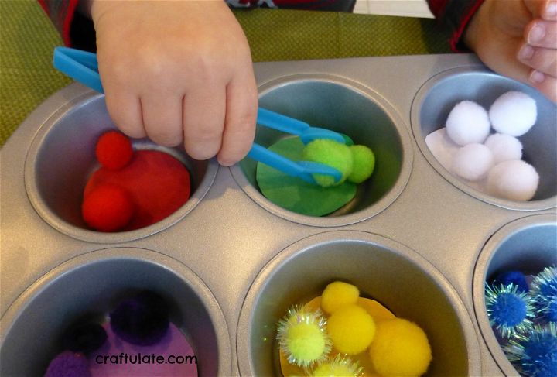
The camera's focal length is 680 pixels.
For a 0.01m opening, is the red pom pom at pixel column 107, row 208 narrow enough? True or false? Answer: False.
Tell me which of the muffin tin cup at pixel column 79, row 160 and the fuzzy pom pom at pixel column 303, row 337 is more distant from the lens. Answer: The muffin tin cup.
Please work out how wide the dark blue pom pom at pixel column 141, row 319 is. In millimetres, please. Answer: 22mm.
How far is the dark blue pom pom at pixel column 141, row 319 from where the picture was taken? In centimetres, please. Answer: 25.9cm.
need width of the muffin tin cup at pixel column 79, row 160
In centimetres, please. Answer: 7.5cm.
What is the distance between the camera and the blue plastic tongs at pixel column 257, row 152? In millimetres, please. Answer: 275mm.
